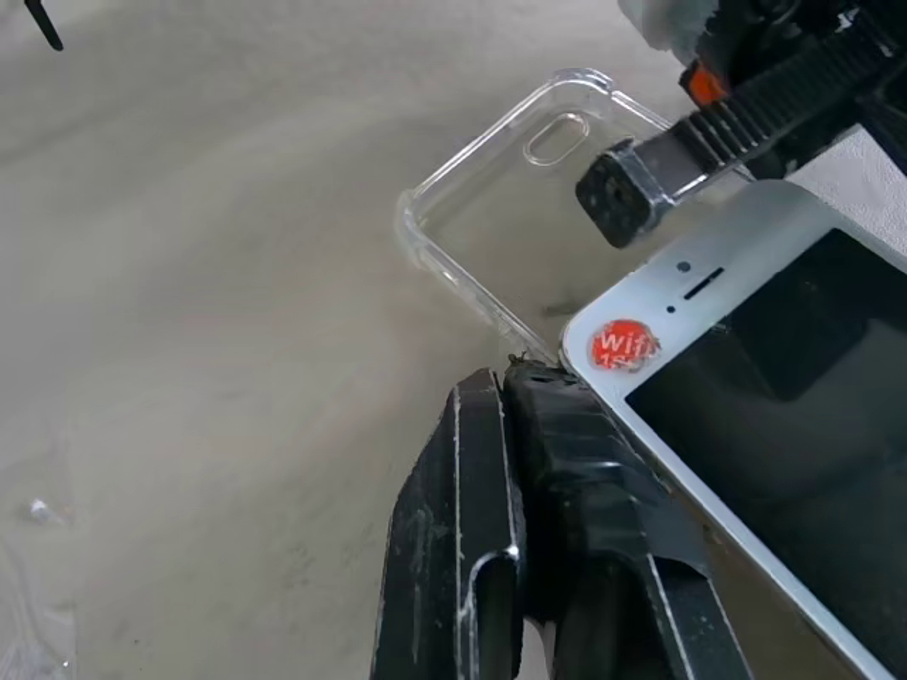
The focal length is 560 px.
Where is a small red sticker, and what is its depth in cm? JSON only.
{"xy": [625, 343], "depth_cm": 9.6}
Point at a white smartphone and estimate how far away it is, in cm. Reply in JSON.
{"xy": [731, 332], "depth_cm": 9.5}
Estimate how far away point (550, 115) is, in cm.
13.0
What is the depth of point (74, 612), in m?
0.096
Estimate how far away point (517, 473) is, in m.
0.065
